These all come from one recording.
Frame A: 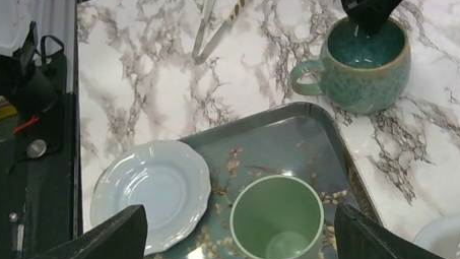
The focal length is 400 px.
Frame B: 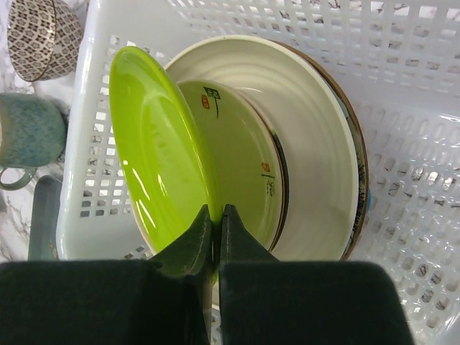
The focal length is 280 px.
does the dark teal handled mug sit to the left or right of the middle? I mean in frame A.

right

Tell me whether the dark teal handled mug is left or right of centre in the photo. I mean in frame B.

left

